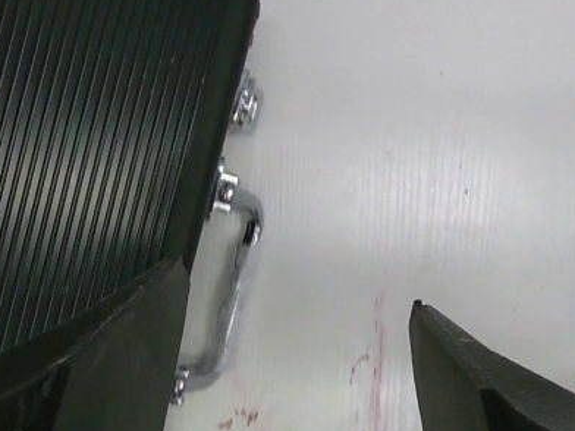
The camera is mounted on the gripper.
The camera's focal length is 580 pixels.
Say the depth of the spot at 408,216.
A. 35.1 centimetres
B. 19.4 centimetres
A.
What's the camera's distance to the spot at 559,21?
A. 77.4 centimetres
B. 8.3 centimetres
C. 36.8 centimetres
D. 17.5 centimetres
C.
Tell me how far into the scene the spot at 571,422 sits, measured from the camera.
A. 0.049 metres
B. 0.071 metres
B.
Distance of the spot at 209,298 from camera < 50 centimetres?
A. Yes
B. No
A.
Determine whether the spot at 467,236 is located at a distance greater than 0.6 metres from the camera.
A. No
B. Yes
A.
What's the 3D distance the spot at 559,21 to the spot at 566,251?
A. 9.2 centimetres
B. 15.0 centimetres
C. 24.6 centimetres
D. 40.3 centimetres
B.
